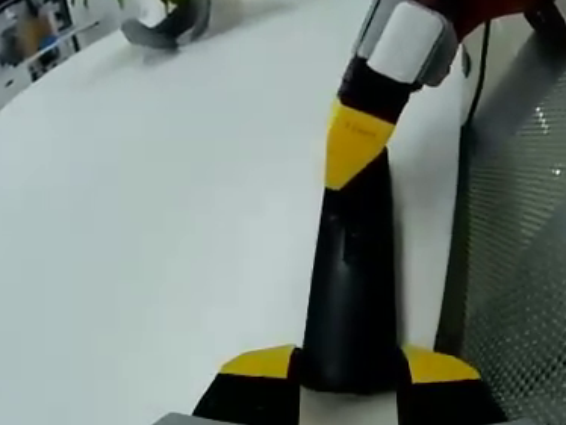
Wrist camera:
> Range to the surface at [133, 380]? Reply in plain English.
From the lens, the surface at [133, 380] is about 13.0cm away.
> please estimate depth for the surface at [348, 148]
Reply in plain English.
From where the picture was taken, the surface at [348, 148] is about 14.5cm away.
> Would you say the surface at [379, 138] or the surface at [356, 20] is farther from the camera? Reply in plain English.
Between the surface at [379, 138] and the surface at [356, 20], the more distant from the lens is the surface at [356, 20].
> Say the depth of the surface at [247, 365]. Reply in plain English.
The z-distance from the camera to the surface at [247, 365] is 9.3cm.
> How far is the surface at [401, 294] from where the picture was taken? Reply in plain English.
The camera is separated from the surface at [401, 294] by 13.8cm.
